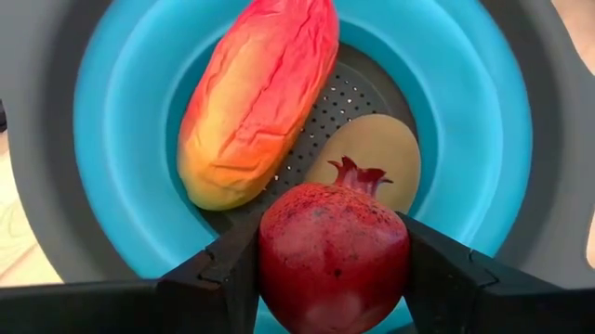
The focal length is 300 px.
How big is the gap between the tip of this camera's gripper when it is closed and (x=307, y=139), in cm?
8.1

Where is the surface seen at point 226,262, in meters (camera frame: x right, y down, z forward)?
(-0.017, 0.021, 0.068)

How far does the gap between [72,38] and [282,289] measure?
115 mm

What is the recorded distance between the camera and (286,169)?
177mm

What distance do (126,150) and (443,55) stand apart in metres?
0.155

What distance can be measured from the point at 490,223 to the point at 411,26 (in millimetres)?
104

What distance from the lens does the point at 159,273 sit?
0.340ft

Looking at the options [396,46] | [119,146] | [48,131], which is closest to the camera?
[48,131]

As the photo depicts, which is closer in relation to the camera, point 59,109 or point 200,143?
point 59,109

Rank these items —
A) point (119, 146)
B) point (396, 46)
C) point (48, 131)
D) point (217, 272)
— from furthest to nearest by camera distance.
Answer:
1. point (396, 46)
2. point (119, 146)
3. point (48, 131)
4. point (217, 272)

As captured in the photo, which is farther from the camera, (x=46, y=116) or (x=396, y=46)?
(x=396, y=46)

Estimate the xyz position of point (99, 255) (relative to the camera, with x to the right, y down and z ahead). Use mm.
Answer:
(-62, 26, 92)

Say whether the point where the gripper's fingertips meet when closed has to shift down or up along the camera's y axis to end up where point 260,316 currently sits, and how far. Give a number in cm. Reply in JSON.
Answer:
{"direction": "down", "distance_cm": 3.2}

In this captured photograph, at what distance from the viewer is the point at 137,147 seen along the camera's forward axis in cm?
12.7

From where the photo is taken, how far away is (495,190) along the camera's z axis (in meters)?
0.127

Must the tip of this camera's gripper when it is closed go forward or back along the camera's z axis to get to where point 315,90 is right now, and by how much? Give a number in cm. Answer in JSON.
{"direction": "forward", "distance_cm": 2.7}

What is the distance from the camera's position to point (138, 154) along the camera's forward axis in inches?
4.97

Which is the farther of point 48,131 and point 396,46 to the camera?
point 396,46

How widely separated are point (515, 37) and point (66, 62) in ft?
0.583

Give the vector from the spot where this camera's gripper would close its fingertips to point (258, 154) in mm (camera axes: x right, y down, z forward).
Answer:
(-28, -26, 19)

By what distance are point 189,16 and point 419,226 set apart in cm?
13.9

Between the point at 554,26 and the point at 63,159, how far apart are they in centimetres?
18.7

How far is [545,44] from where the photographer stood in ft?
0.388

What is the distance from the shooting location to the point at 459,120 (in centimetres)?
15.1

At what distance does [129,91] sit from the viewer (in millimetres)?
130

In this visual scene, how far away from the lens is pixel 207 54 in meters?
0.156

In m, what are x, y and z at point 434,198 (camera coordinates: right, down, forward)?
(0.067, 0.014, 0.149)
